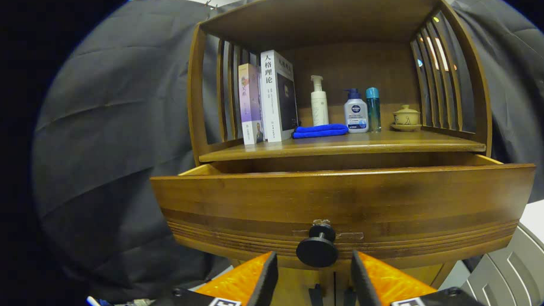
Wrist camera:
Please determine how far apart the white pump bottle at pixel [319, 101] and the folded blue cloth at pixel [320, 129] are. Roughly is fine. Reply in plain English.

0.11 m

Not the pixel distance, the real one: how far is the countertop at pixel [349, 146] from the white-and-blue bottle at pixel [355, 111]? Roughly is fine. Reply in plain English.

It's about 0.24 m.

Could you estimate how far the white pump bottle at pixel [319, 101] is from the camera? Roughly is fine. Reply in plain English.

Maybe 0.51 m.

